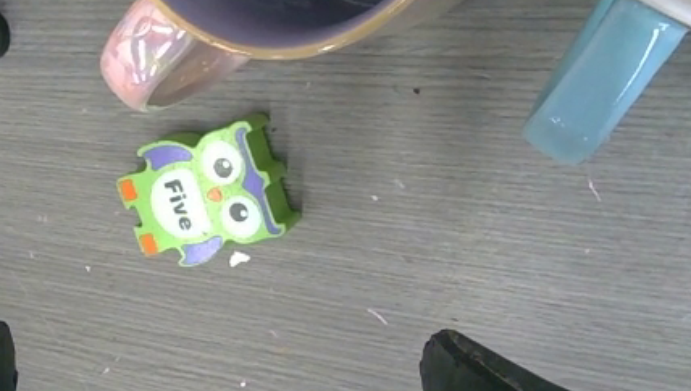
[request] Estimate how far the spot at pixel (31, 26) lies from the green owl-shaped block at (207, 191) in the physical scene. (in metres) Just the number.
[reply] 0.12
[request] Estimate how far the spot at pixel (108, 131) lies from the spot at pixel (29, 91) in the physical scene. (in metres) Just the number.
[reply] 0.05
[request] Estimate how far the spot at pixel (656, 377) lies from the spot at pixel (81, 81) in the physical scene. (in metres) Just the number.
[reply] 0.26
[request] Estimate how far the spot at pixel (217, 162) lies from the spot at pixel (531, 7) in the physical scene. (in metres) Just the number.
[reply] 0.12
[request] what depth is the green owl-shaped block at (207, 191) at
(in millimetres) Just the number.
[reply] 281
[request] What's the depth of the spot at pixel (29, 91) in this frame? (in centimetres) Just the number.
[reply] 31
